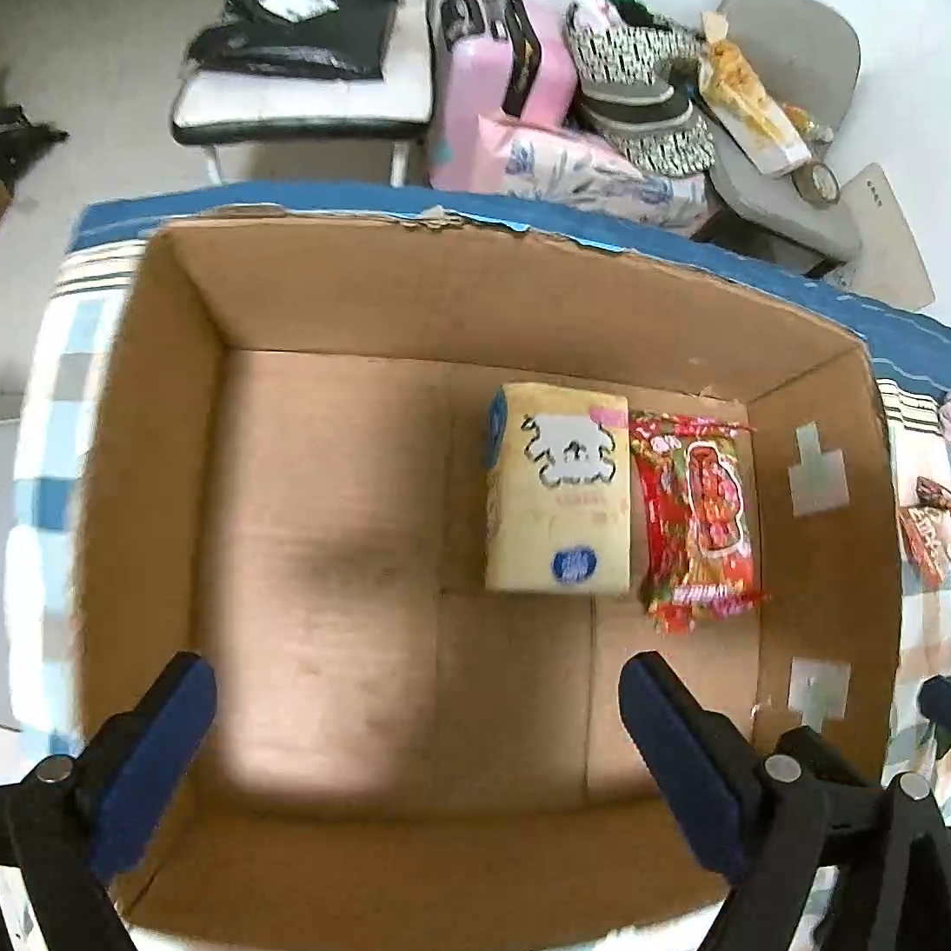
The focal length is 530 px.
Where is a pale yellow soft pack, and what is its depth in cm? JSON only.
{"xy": [557, 489], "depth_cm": 22.5}
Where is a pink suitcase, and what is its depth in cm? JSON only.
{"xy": [501, 87], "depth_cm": 70.5}
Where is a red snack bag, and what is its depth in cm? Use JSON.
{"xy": [701, 508], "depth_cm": 24.3}
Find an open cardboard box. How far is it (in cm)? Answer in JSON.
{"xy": [167, 452], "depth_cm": 20.2}
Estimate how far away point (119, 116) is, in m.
1.097
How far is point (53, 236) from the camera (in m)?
1.022
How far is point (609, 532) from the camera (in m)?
0.226
